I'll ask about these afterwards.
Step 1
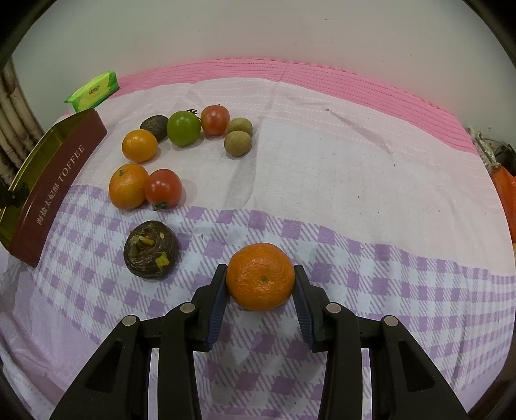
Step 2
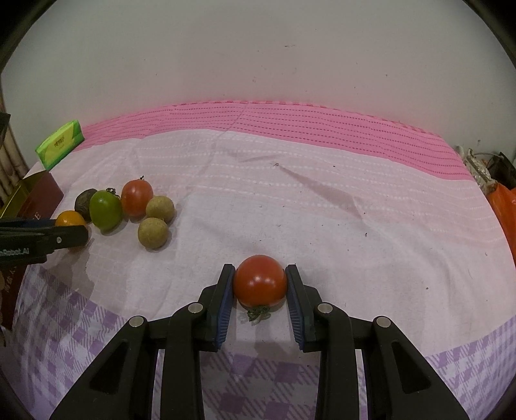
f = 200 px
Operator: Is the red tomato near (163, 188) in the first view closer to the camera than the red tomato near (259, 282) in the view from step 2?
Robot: No.
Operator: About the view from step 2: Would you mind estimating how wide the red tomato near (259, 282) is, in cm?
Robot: 2.9 cm.
